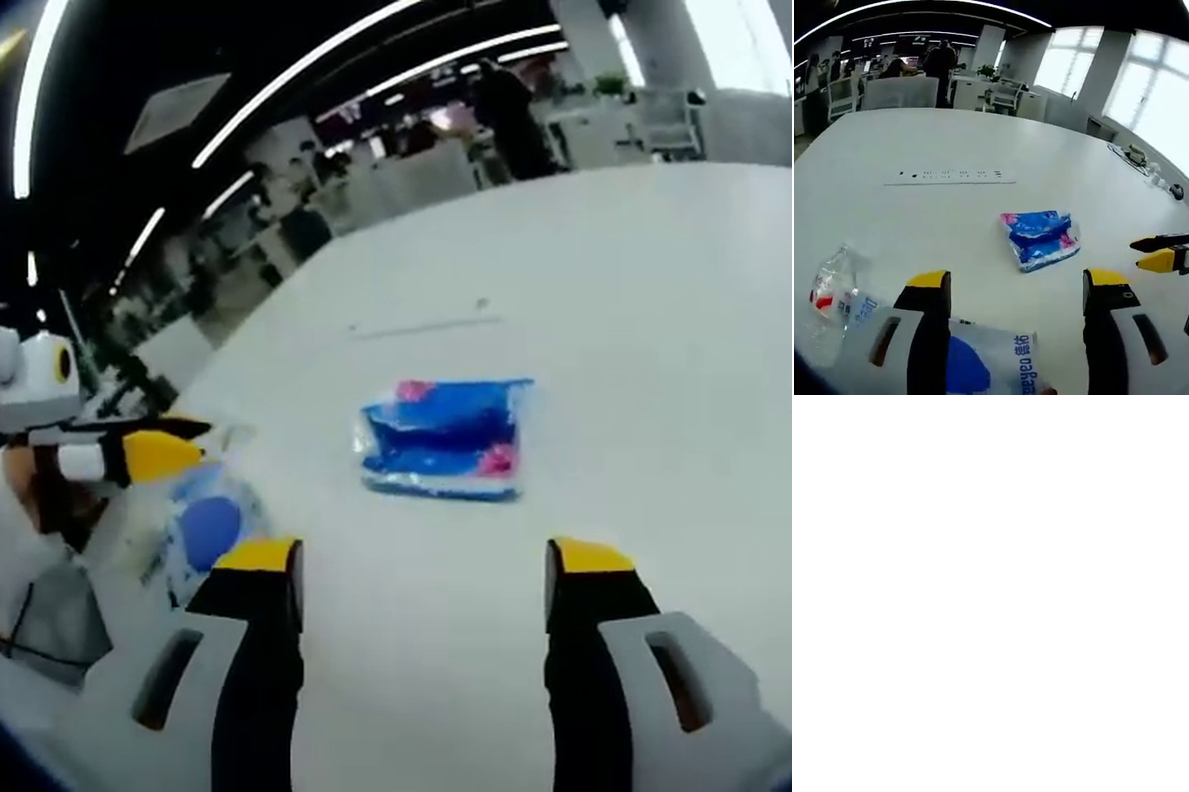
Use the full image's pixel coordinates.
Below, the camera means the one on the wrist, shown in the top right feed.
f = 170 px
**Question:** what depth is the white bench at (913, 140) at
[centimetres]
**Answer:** Its depth is about 47.0cm.

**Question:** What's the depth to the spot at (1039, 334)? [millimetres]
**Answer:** 166mm.

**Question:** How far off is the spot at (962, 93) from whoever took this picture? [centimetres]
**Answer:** 255.5cm from the camera.

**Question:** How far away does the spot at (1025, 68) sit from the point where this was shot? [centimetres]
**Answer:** 391.4cm from the camera.

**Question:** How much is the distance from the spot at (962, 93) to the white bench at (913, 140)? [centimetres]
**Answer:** About 263.2cm.

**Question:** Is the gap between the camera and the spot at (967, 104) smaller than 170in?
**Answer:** Yes

